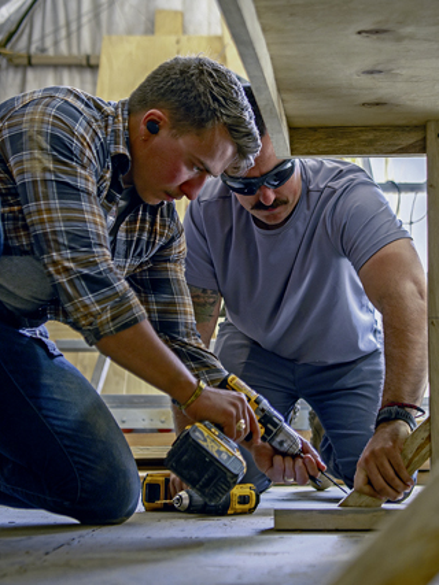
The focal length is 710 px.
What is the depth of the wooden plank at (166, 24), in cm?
660.9
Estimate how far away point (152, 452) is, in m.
3.30
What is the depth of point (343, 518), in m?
1.70
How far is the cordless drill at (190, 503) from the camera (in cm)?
219.7
